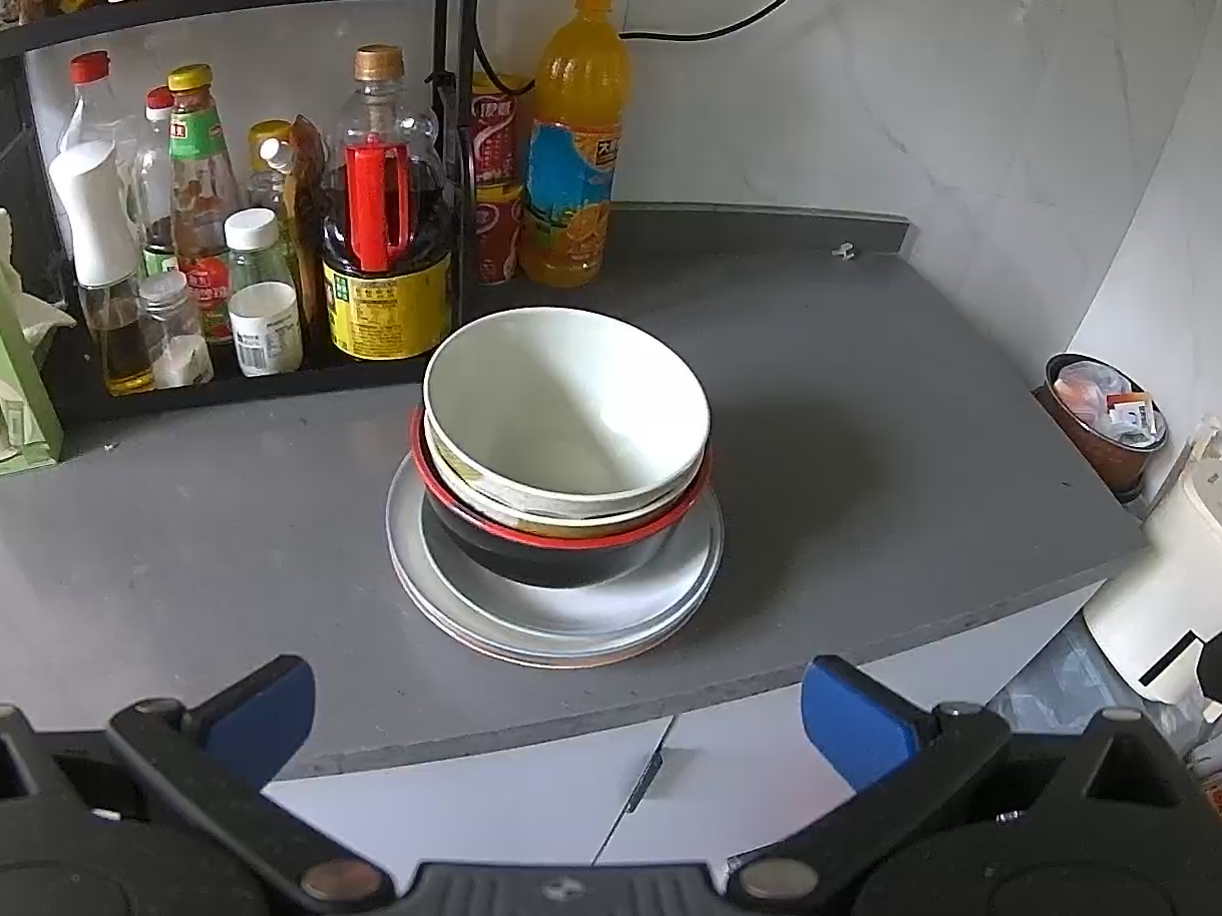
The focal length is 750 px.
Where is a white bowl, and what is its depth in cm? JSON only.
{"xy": [559, 410], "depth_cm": 47.3}
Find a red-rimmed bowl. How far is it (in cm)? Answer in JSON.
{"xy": [537, 559], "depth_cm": 38.3}
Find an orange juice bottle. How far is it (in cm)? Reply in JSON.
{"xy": [581, 80], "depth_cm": 57.5}
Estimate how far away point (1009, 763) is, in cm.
8.0
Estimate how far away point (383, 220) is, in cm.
49.7
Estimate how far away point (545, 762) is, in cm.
47.5
